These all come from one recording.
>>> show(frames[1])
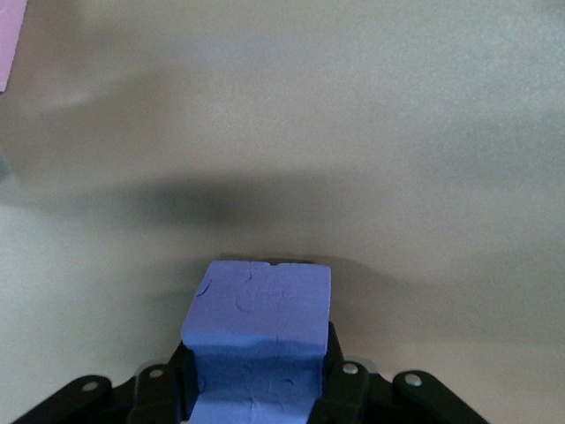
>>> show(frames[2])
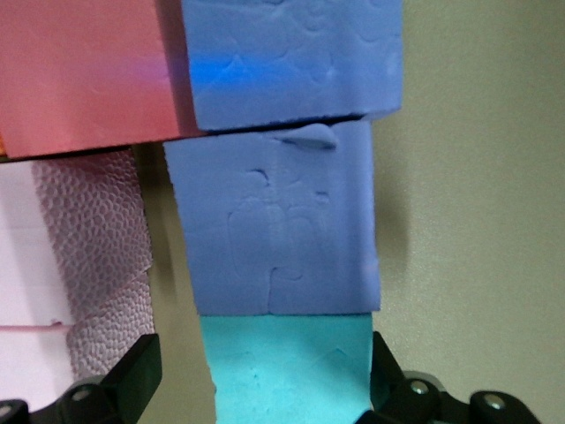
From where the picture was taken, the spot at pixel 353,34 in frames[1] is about one hundred sixty-two millimetres away.
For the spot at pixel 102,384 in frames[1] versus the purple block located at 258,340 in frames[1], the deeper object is the purple block located at 258,340 in frames[1].
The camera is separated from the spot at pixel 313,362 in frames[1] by one hundred twenty-six millimetres.
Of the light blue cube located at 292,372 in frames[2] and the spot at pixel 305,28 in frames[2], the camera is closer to the spot at pixel 305,28 in frames[2].
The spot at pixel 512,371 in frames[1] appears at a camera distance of one hundred eighty-one millimetres.
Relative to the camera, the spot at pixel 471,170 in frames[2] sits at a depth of one hundred fifty-one millimetres.
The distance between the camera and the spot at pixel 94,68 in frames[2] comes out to one hundred millimetres.
